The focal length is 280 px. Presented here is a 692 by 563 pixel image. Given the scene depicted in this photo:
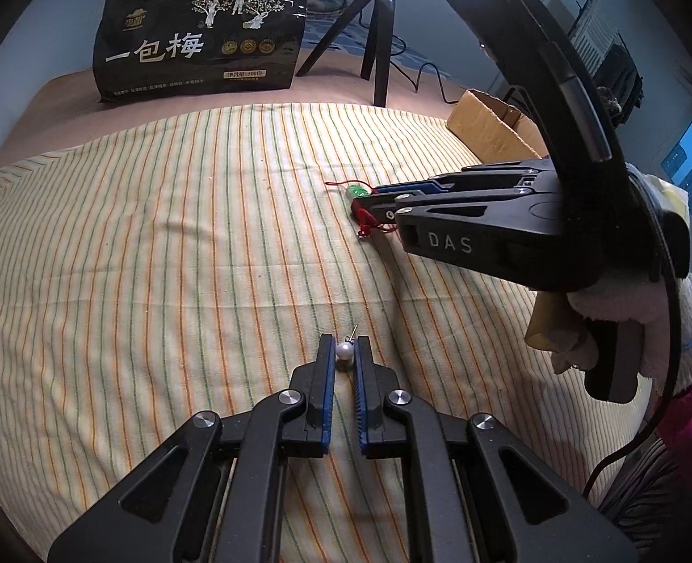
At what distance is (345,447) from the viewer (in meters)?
0.107

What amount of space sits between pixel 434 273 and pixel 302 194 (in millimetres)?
98

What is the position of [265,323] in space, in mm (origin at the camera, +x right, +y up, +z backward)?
(-38, -20, -124)

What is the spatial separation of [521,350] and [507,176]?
0.118 meters

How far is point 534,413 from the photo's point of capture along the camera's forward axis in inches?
5.46

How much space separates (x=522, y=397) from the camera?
0.143 metres

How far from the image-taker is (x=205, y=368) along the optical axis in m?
0.105

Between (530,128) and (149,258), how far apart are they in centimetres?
50.9

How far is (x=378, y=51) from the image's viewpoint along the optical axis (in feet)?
0.790

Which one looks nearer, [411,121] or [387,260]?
[387,260]

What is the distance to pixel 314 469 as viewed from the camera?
3.88 inches

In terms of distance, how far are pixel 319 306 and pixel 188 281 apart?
6.8 cm

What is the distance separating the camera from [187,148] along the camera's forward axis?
0.535ft

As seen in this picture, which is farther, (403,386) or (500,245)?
(403,386)

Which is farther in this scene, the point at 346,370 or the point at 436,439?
the point at 346,370

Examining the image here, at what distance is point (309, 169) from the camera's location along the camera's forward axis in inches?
7.24

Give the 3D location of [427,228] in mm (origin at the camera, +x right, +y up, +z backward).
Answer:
(29, 19, -95)

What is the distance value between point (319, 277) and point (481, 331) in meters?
0.106

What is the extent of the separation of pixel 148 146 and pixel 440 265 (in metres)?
0.235

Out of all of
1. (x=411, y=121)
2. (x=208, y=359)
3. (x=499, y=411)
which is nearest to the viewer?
(x=208, y=359)

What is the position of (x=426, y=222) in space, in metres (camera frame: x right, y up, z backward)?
(0.029, 0.021, -0.094)

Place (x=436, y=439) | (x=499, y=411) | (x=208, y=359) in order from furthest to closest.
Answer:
(x=499, y=411) → (x=208, y=359) → (x=436, y=439)

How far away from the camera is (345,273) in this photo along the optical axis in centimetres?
14.9
